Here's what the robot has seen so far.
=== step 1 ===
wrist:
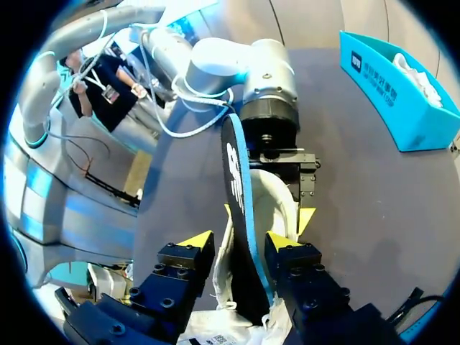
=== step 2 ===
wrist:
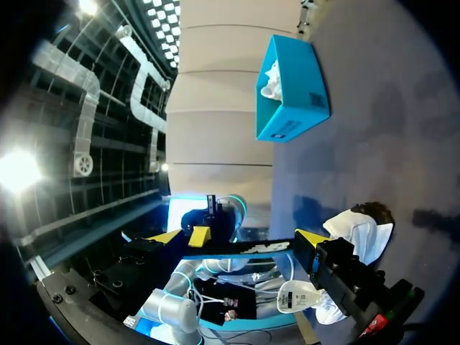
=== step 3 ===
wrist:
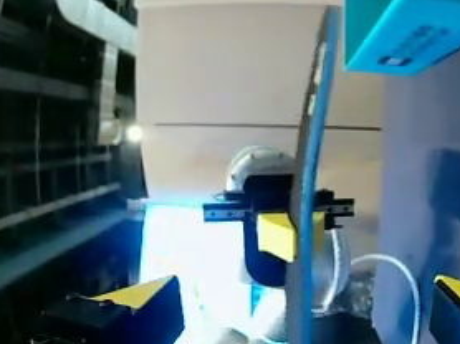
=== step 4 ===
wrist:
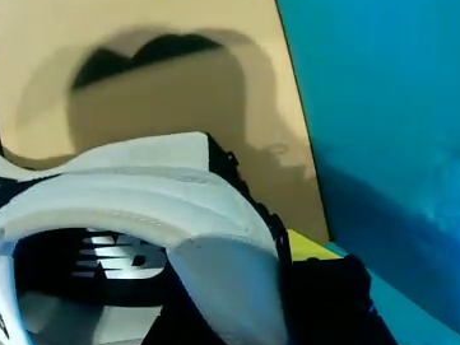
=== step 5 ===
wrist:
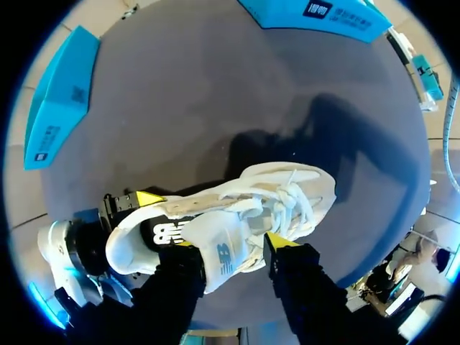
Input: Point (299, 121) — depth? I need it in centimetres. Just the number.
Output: 20.4
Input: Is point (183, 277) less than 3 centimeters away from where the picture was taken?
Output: No
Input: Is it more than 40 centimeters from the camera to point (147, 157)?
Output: No
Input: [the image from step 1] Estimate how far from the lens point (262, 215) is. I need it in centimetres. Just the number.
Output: 14.5
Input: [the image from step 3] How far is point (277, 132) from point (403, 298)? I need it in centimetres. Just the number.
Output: 135.2
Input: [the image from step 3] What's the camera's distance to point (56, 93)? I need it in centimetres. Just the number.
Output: 507.6
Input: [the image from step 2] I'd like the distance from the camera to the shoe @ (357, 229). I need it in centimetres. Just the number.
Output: 15.6
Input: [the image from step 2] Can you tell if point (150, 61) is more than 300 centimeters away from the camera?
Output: Yes
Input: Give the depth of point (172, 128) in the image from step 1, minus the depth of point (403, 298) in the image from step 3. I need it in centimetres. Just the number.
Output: -20.5
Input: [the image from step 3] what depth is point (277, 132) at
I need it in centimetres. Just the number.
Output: 190.1
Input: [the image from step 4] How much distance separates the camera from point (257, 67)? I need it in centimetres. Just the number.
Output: 15.3
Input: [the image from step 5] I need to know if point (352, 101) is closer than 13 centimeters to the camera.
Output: No
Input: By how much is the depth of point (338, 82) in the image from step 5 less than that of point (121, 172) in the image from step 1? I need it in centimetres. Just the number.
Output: 154.8
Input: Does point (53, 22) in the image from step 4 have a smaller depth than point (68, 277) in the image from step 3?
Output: Yes
